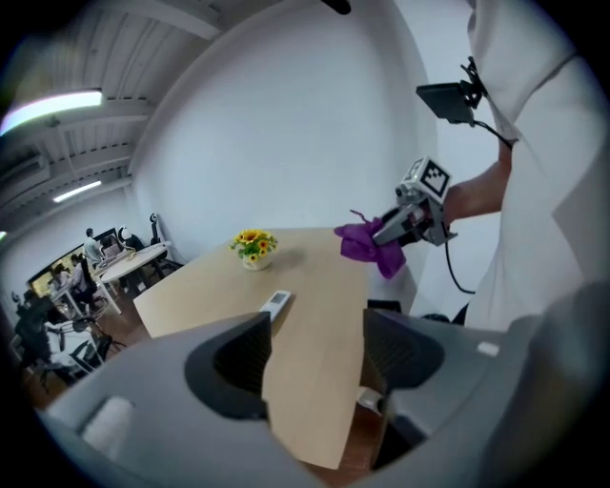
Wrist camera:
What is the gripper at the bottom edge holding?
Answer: Nothing, its jaws are open.
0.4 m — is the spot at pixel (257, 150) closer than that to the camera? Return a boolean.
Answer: False
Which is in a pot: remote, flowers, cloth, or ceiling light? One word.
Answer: Flowers
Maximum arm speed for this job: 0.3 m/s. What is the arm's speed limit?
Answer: 0.3 m/s
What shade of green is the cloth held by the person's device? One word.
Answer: Purple
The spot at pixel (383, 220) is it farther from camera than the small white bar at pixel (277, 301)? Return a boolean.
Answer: False
